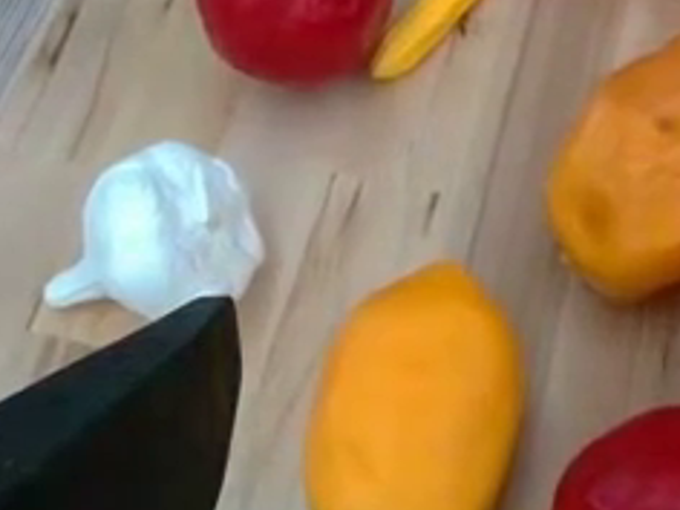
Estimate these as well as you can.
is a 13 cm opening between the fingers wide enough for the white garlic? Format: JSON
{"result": true}
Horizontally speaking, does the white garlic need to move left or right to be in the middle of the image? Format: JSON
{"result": "right"}
